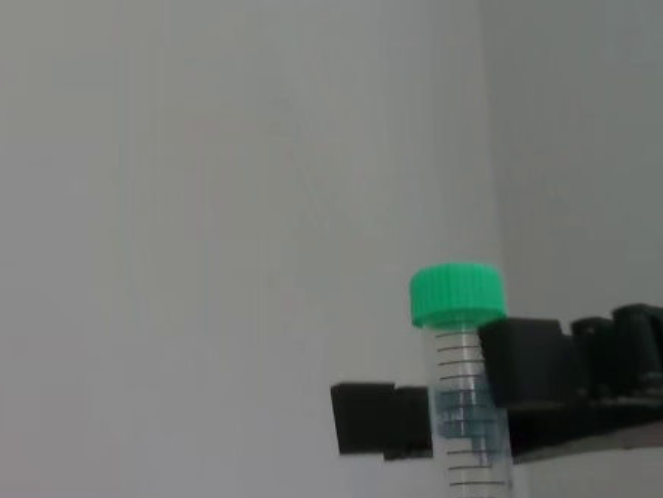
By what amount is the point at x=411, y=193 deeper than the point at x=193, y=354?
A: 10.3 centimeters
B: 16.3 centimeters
B
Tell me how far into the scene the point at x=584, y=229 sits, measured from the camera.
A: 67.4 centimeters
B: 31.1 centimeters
A
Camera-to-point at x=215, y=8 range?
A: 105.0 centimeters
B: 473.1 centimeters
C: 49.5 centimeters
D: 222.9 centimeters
C
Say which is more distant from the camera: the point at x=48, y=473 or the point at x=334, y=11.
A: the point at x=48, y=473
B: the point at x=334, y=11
B
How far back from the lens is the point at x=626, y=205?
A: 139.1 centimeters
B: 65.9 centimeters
B
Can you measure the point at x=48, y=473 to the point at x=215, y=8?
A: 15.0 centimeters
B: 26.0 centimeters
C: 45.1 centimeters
B
